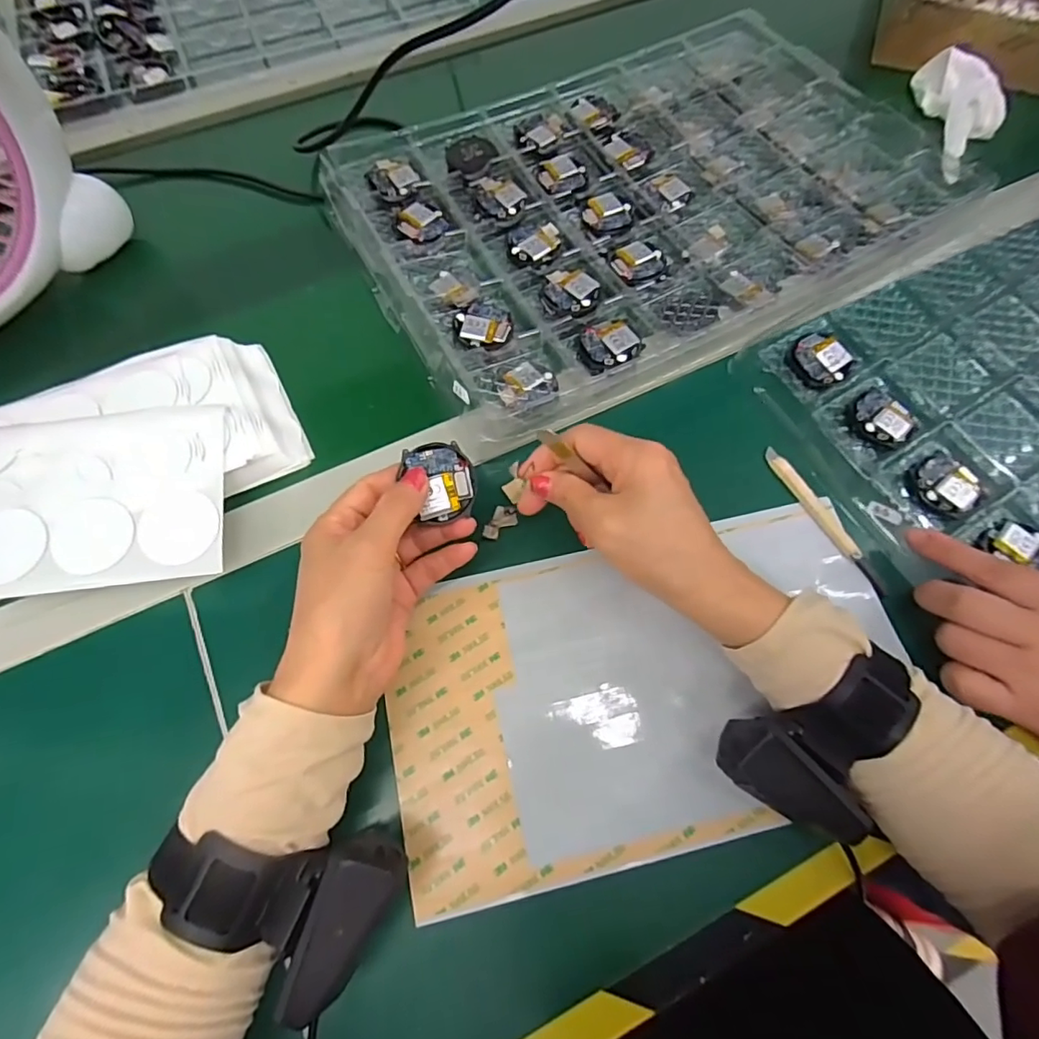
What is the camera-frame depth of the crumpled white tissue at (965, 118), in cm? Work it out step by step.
Edge pixels: (915, 71), (957, 181)
Physical size across the line of sight ≈ 10.4 cm
Apparent size = √((957 − 915)² + (181 − 71)²) = 118 px
Focal length ≈ 550 px
Depth = focal length × physical size ÷ apparent size = 550 × 10.4 ÷ 118 = 48.5 cm
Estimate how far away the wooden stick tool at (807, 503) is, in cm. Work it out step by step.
Edge pixels: (765, 451), (860, 558)
Physical size across the line of sight ≈ 9.2 cm
Apparent size = √((860 − 765)² + (558 − 451)²) = 143 px
Depth = focal length × physical size ÷ apparent size = 550 × 9.2 ÷ 143 = 35.4 cm
